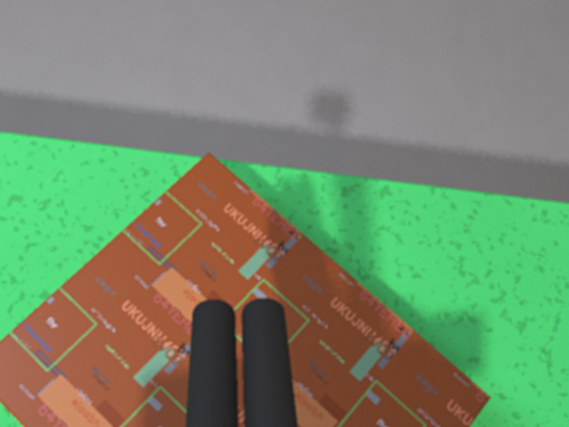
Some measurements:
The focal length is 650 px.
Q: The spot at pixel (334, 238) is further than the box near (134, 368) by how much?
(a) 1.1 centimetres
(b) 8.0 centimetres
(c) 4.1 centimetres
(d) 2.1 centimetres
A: b
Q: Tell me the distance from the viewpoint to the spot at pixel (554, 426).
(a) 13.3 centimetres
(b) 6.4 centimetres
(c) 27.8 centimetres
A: c
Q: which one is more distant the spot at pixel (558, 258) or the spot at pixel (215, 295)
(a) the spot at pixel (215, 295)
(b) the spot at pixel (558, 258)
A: b
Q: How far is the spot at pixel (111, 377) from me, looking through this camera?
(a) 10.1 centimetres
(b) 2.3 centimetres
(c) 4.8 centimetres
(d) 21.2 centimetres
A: d
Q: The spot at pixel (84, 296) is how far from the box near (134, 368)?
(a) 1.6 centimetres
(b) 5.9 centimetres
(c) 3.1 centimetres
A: c
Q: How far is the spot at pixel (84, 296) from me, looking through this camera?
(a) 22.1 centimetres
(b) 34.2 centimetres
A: a
